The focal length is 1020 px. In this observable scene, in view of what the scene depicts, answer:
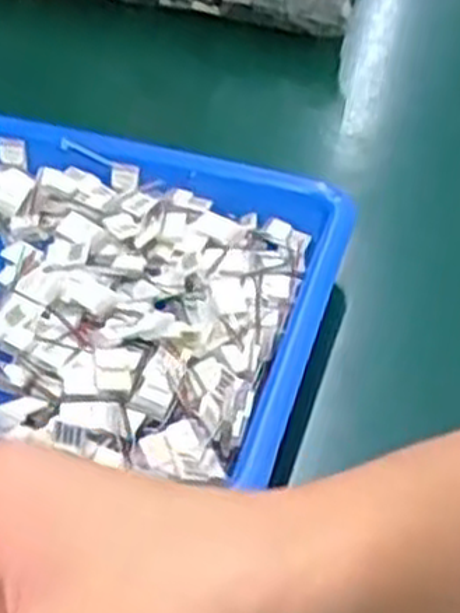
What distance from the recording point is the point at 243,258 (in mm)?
401

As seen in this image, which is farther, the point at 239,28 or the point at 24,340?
the point at 239,28

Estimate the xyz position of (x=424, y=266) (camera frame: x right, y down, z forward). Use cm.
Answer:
(8.2, -1.7, 43.4)

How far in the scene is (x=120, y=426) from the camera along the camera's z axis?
0.344 meters

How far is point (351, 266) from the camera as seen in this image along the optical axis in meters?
0.440

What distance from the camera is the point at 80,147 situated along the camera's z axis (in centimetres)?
43.1

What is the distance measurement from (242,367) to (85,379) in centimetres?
5.4

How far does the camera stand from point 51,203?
420 millimetres

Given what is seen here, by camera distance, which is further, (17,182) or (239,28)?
(239,28)

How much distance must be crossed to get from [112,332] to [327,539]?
161mm

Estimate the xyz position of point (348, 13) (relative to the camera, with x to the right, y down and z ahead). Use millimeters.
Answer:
(61, -151, 519)

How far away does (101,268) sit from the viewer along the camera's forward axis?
397 millimetres

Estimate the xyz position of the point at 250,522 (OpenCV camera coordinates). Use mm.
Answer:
(4, 46, 223)

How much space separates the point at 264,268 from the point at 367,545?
18.4 centimetres

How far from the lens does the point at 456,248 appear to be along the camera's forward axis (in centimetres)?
43.7

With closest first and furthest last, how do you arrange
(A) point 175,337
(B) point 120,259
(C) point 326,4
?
1. (A) point 175,337
2. (B) point 120,259
3. (C) point 326,4

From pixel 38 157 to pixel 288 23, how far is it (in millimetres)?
174

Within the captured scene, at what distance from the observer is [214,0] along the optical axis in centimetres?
53.8

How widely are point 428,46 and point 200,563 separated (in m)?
0.394

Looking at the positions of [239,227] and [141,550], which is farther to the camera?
[239,227]

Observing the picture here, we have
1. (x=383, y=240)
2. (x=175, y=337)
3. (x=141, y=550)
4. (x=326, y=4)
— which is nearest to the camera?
(x=141, y=550)

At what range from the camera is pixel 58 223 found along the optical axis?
1.355 ft

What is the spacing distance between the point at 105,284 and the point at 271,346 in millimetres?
71
